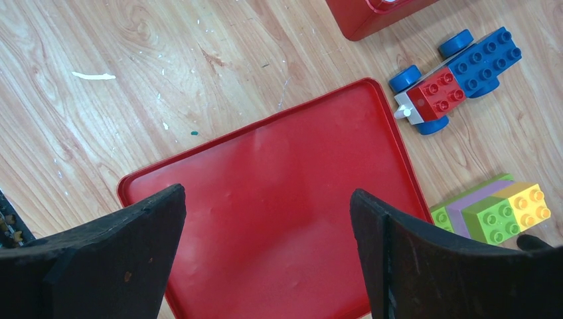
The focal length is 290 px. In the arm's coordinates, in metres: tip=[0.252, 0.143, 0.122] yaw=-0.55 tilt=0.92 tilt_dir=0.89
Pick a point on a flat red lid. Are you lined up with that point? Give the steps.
Flat red lid: pixel (279, 200)
Where the gripper would land if lowered vertically: (252, 181)
Offset right in the picture: about 0.023 m
Offset up in the picture: about -0.017 m
Picture right, in the arm's axes = (cos(yaw), sin(yaw)) = (cos(-0.55), sin(-0.55)) = (0.853, -0.523)
Picture up, in the arm's axes = (-sin(yaw), cos(yaw)) = (0.523, 0.853)
Move = offset right * picture right + offset up * picture up = 0.023 * (0.853, -0.523) + (-0.017) * (0.523, 0.853) = (0.011, -0.027) m
Goal = tip + move = (0.252, 0.143) + (0.011, -0.027) = (0.263, 0.116) m
Length of the move = sqrt(0.011^2 + (-0.027)^2) = 0.029 m
Lined up (within 0.02 m)? 0.029 >= 0.02, so no
